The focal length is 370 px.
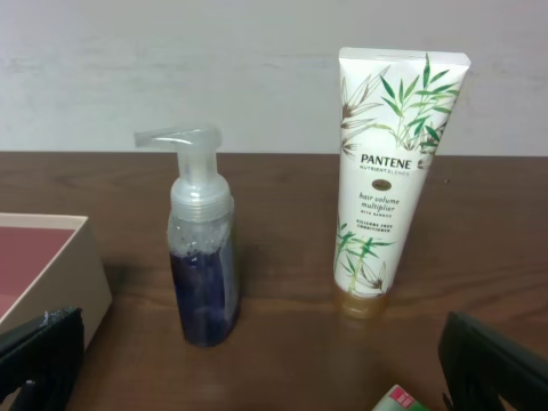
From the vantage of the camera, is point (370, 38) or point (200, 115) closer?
point (370, 38)

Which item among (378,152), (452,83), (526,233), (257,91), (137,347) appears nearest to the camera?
(452,83)

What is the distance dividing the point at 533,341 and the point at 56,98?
679 millimetres

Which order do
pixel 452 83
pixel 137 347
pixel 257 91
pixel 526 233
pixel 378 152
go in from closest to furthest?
pixel 452 83 < pixel 378 152 < pixel 137 347 < pixel 526 233 < pixel 257 91

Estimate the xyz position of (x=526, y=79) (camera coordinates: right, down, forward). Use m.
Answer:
(0.356, -0.178, 0.535)

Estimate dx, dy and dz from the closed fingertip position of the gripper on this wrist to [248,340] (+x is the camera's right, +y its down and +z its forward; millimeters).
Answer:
(-16, 75, 203)

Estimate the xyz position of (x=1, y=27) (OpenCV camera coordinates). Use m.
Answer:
(-0.401, -0.262, 0.521)

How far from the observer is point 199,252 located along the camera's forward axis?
0.24m

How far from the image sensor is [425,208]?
474 mm

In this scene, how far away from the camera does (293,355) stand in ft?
0.94

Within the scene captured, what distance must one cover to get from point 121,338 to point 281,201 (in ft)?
0.85

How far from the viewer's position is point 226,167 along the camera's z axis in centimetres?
57.2

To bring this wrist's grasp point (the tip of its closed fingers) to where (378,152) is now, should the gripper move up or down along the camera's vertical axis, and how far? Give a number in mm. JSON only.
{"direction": "up", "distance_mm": 70}

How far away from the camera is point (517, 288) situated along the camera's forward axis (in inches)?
13.92

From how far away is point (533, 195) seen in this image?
505 millimetres

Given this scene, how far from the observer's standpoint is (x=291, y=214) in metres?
0.46

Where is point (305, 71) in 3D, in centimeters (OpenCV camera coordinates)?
(4.5, -19.5, 54.1)

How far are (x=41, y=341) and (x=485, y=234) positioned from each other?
45.5 cm

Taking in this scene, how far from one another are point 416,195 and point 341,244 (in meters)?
0.07

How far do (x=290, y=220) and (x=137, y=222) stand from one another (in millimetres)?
185

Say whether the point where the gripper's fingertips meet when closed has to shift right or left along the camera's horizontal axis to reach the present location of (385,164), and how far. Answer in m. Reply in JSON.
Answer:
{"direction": "right", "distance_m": 0.078}

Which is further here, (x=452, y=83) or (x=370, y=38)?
(x=370, y=38)

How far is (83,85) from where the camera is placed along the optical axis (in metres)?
0.56

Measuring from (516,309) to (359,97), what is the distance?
0.24 meters

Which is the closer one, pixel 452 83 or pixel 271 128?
pixel 452 83

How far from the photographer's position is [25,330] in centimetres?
7.4

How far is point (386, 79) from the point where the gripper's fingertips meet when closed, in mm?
191
